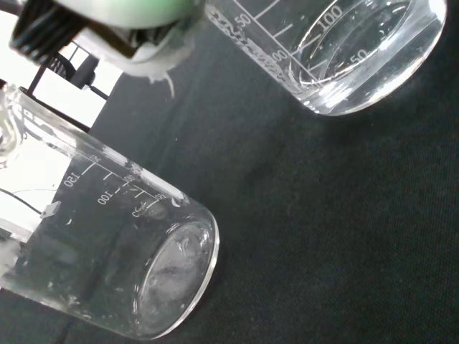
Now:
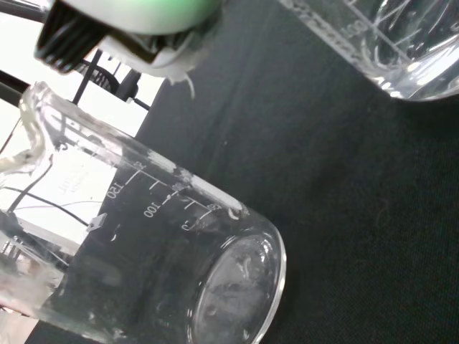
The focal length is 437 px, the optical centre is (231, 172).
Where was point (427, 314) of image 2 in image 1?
[315, 280]
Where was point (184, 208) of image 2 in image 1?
[134, 197]
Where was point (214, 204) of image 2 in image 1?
[161, 194]
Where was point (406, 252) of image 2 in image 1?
[306, 234]
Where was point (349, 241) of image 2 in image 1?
[268, 226]
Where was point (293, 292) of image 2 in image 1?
[223, 267]
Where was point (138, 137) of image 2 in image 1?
[94, 127]
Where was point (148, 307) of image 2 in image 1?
[100, 278]
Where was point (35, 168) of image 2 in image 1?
[7, 160]
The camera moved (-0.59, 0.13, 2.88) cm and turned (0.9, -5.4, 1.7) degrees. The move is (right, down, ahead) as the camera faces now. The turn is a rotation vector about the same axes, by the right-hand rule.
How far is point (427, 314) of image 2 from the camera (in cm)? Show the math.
Match in image 1: (315, 280)
Lens distortion: small
Corrected for the turn = (315, 280) rotated by (-0.9, 5.4, -1.7) degrees = (362, 287)
Shift in x = 362 - 427 = -65 px
Pixels from centre = 362 - 231 = 131 px
Depth = (focal length * move right - pixels from centre * move ahead) / shift = (437 * (-0.59) - 131 * 2.88) / (-65) = (-257.83 - 377.28) / (-65) = -635.11 / (-65) = 9.8 cm
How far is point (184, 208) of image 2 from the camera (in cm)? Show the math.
Match in image 1: (134, 197)
Lens distortion: small
Corrected for the turn = (134, 197) rotated by (-0.9, 5.4, -1.7) degrees = (177, 206)
Shift in x = 177 - 184 = -7 px, too small to triangulate
Depth ≈ 13.9 cm
